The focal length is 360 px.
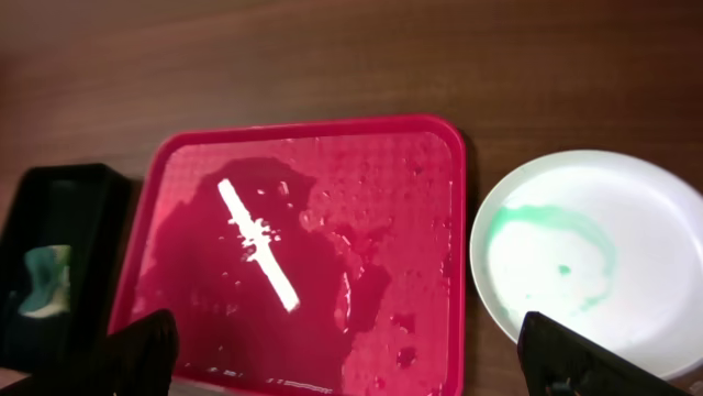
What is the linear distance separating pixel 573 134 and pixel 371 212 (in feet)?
0.689

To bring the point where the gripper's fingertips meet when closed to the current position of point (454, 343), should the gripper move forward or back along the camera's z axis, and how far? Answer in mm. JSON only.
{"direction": "forward", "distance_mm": 219}

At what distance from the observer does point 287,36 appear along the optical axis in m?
0.488

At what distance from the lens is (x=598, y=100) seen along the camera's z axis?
13.48 inches

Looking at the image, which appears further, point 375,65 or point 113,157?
point 113,157

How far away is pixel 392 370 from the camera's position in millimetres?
327

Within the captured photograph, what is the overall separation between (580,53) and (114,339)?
44.2 centimetres

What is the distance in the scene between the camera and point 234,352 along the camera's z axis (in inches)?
14.93

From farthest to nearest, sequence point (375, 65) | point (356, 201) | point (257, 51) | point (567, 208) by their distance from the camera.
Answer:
1. point (257, 51)
2. point (375, 65)
3. point (356, 201)
4. point (567, 208)

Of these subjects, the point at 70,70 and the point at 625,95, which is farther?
the point at 70,70

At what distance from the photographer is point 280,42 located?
1.604ft

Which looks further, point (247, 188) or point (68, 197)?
point (68, 197)

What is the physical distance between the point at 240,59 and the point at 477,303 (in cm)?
43.6

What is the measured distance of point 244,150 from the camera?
1.482 ft

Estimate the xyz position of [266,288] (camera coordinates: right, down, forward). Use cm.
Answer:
(-8.9, 10.0, 38.8)

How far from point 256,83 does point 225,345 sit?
1.082ft

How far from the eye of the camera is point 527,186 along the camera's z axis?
326 millimetres

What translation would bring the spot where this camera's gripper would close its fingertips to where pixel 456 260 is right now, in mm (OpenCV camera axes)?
(101, 24, 238)

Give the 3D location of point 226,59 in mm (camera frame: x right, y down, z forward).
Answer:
(-175, -196, 511)

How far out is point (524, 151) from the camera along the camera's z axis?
0.350 metres

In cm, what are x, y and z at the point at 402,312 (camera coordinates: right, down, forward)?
(5.2, 11.0, 33.8)

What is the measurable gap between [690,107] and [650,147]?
50 millimetres

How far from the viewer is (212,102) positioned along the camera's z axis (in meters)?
0.495

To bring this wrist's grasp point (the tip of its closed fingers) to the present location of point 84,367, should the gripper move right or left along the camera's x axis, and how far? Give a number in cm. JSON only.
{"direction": "left", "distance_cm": 4.7}

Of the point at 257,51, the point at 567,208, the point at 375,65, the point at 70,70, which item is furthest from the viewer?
the point at 70,70

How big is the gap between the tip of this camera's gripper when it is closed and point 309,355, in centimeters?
28.9

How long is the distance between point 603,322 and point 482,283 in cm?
9.8
